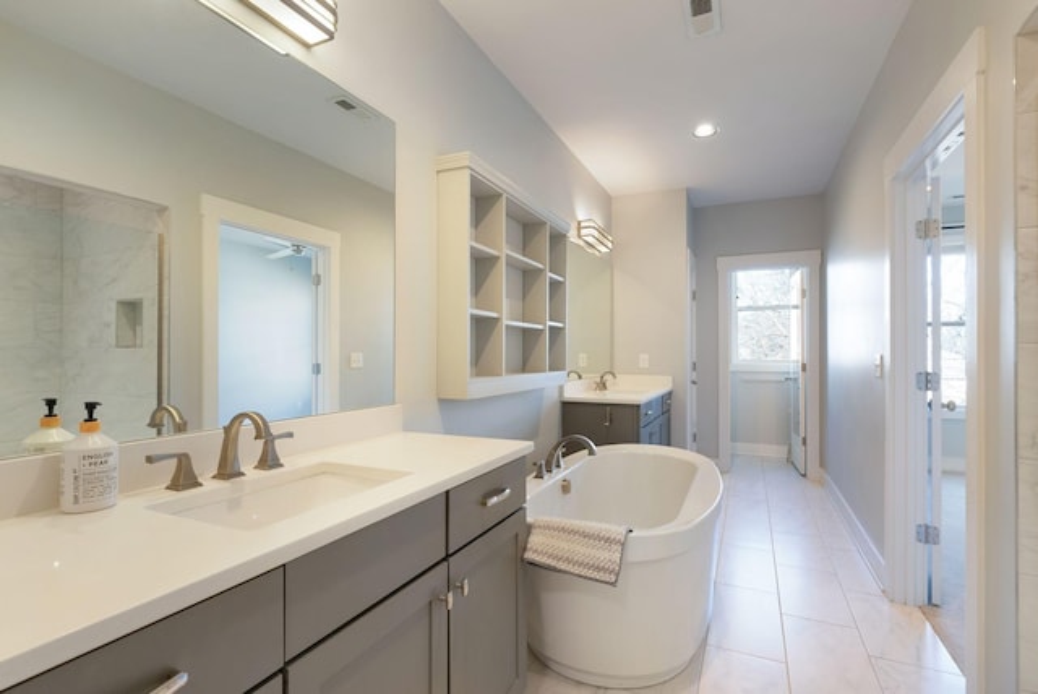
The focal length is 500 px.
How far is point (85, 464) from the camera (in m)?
0.886
